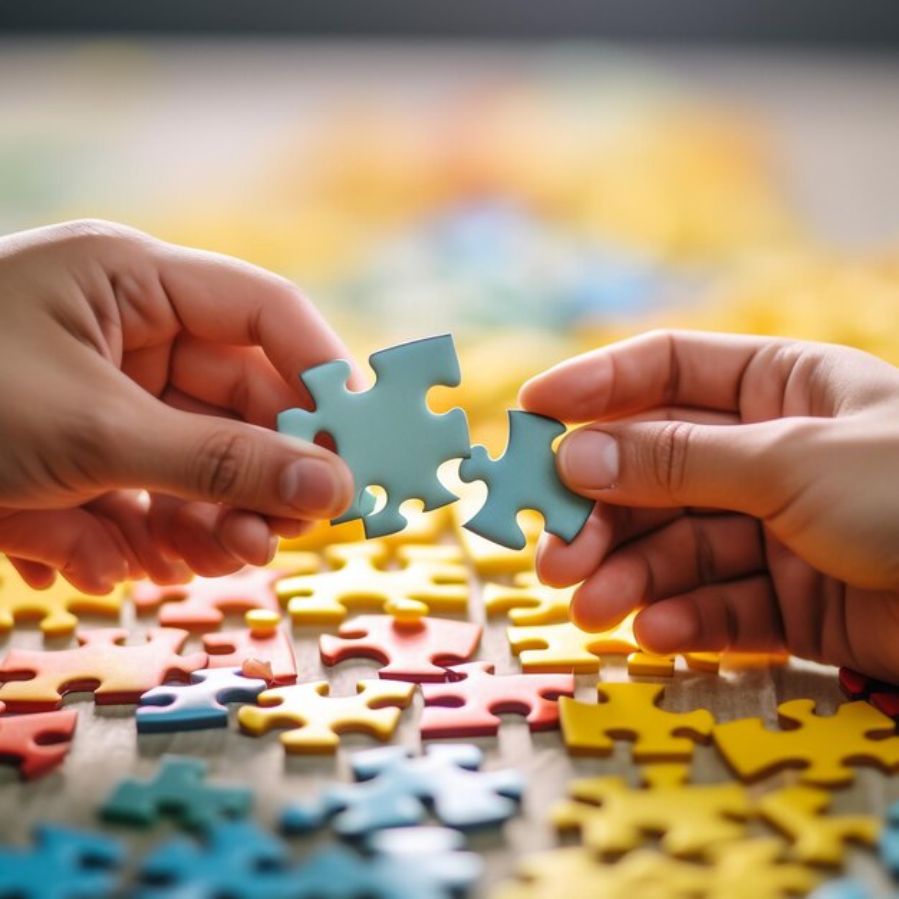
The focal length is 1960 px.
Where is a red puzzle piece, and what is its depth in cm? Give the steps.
Position in the image: (210, 598)
Edge pixels: (137, 608), (292, 572)
Apparent span = sqrt((292 - 137)^2 + (608 - 572)^2) = 159 px
Actual span ≈ 4.1 cm
Depth = focal length * actual span / apparent span = 1960 * 4.1 / 159 = 50.5 cm
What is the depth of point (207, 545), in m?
0.492
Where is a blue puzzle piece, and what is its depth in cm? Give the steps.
Position in the image: (411, 793)
Edge pixels: (285, 813), (523, 781)
Apparent span = sqrt((523 - 285)^2 + (813 - 781)^2) = 240 px
Actual span ≈ 5.1 cm
Depth = focal length * actual span / apparent span = 1960 * 5.1 / 240 = 41.6 cm
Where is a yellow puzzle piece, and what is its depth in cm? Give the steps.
Position in the image: (376, 582)
Edge pixels: (277, 593), (467, 572)
Apparent span = sqrt((467 - 277)^2 + (593 - 572)^2) = 191 px
Actual span ≈ 5.0 cm
Depth = focal length * actual span / apparent span = 1960 * 5.0 / 191 = 51.3 cm
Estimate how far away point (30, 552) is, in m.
0.498
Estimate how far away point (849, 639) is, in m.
0.468
